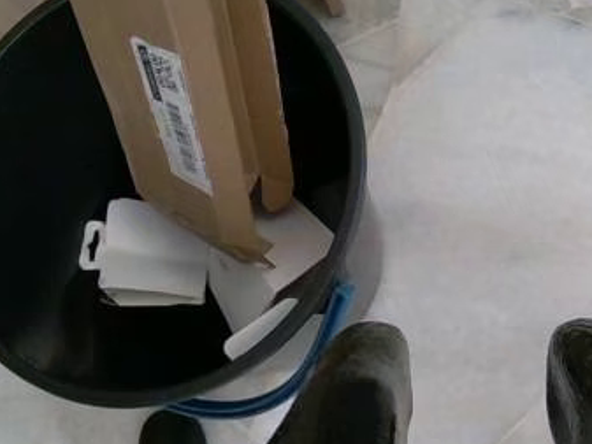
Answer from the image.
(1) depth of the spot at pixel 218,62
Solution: Approximately 42.1 centimetres.
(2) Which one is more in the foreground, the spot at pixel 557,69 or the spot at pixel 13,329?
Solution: The spot at pixel 13,329.
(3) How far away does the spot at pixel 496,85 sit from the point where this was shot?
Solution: Approximately 67.0 centimetres.
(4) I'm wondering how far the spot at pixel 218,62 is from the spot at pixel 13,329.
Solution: Approximately 22.1 centimetres.
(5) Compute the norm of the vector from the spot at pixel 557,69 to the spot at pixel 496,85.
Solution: Approximately 5.8 centimetres.
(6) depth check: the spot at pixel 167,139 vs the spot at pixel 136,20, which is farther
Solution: The spot at pixel 167,139.
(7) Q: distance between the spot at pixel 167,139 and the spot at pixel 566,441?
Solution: Approximately 42.0 centimetres.
